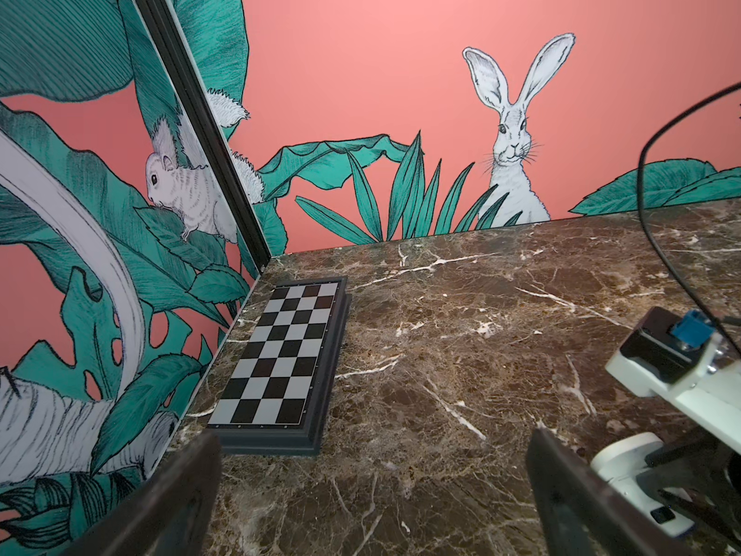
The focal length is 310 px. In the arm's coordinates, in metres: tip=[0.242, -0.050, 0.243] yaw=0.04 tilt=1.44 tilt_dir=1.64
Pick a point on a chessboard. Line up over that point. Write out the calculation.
Chessboard: at (269, 415)
Going straight down, the gripper lands: below the picture
Gap right in the picture ≈ -0.142 m
Gap up in the picture ≈ 0.151 m
Picture right, in the arm's axes = (cos(yaw), sin(yaw)) = (cos(0.04), sin(0.04)) = (0.999, 0.040)
Picture up, in the arm's axes = (-sin(yaw), cos(yaw)) = (-0.040, 0.999)
Move = gap right × picture right + gap up × picture up = -0.142 × (0.999, 0.040) + 0.151 × (-0.040, 0.999) = (-0.148, 0.145) m
Goal = tip + move = (0.242, -0.050) + (-0.148, 0.145) = (0.094, 0.095) m
Length of the move = √((-0.148)² + 0.145²) = 0.207 m
Already lined up (within 0.02 m)? 0.207 ≥ 0.02, so no
